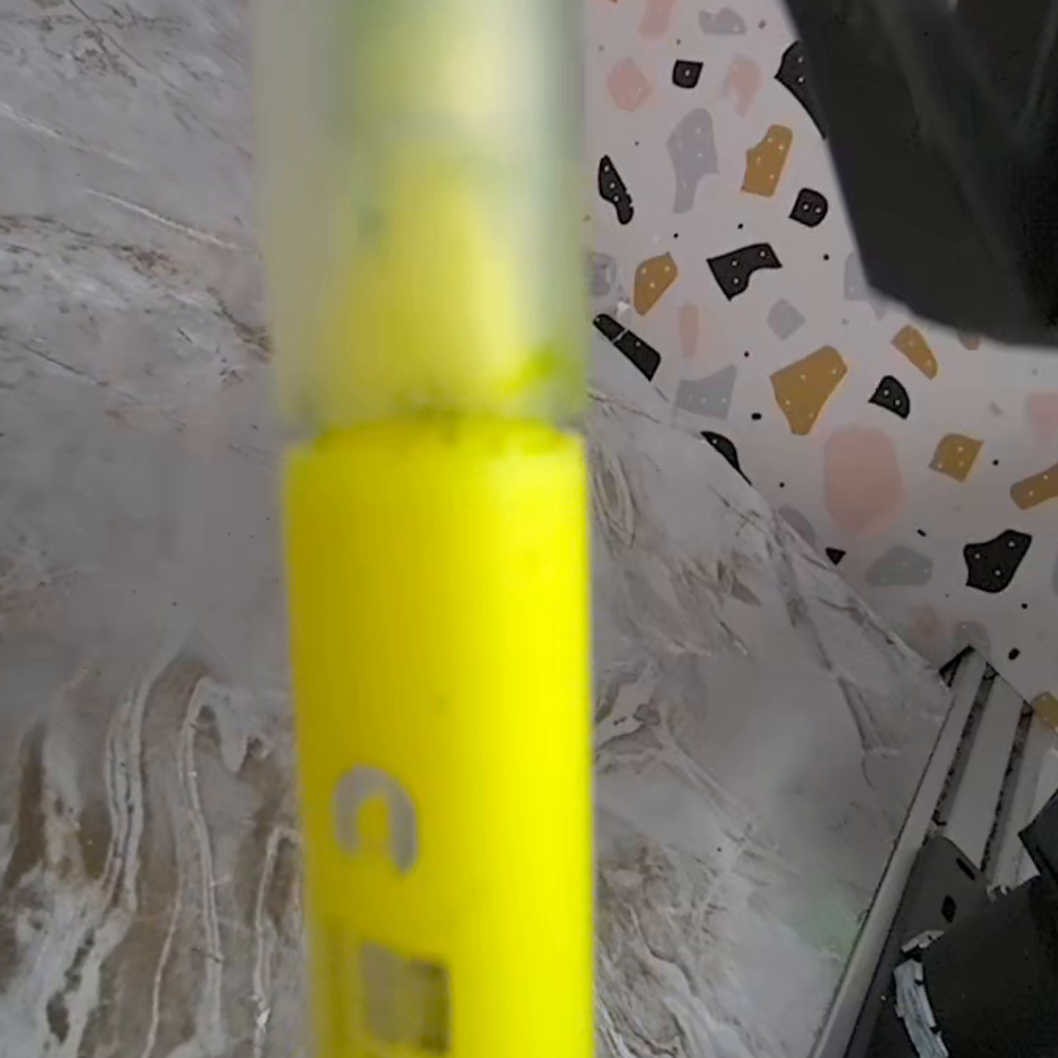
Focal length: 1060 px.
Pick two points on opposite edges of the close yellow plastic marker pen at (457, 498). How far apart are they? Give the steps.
Physical span ≈ 1.4 cm
Endpoints: (286, 503), (585, 496)
Span in pixels = √((585 − 286)² + (503 − 496)²) = 299 px
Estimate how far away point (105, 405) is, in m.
0.374
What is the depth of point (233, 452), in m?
0.395
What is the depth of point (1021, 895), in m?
0.368
